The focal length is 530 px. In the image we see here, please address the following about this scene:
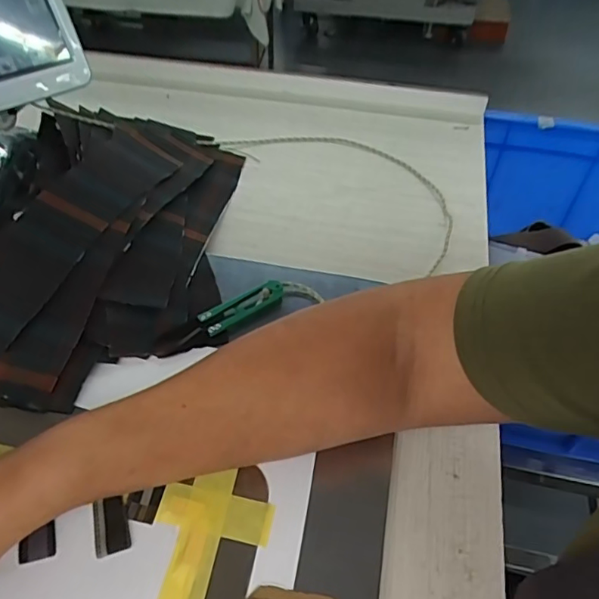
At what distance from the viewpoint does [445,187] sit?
54.4 cm

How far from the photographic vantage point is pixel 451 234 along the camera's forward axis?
0.484m

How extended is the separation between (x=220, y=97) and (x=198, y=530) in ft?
1.762

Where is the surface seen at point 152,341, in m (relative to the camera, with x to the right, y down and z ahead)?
(-0.107, 0.031, 0.385)

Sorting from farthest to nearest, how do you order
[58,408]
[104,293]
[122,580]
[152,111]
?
[152,111] → [104,293] → [58,408] → [122,580]

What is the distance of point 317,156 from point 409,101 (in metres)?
0.159

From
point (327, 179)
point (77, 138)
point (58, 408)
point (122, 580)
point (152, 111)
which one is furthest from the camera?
point (152, 111)

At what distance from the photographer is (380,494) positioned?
1.231 feet

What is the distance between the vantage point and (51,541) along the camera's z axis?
0.967ft

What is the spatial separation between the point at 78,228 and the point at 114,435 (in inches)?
8.02

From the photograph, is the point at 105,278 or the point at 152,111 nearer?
the point at 105,278

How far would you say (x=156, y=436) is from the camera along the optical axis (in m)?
0.272

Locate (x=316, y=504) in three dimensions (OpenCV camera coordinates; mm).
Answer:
(12, 142, 367)

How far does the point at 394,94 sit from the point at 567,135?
8.69 inches

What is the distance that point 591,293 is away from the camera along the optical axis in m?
0.244

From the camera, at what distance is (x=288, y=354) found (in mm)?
299

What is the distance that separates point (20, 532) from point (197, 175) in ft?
1.185

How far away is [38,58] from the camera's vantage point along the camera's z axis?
1.490ft

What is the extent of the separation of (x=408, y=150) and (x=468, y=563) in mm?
430

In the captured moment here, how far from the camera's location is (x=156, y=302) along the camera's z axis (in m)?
0.397

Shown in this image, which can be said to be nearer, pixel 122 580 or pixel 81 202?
pixel 122 580

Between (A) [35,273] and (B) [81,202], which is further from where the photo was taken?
(B) [81,202]

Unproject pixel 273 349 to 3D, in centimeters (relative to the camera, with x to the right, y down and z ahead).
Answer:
(-1.5, 2.8, 30.0)
